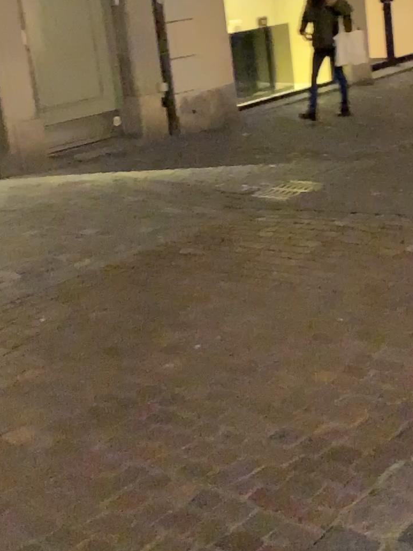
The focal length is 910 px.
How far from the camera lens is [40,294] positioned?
4621 mm

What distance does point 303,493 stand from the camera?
258 centimetres

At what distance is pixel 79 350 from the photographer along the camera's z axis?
382 centimetres

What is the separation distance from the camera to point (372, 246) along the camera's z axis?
182 inches

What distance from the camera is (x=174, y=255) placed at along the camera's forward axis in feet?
16.4

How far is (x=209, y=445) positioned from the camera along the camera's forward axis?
2900 millimetres

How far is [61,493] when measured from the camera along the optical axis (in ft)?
8.98

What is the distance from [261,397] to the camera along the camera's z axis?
10.4 ft

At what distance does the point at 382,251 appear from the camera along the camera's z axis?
14.9ft

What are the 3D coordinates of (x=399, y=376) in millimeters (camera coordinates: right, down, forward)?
(675, 351, 3230)
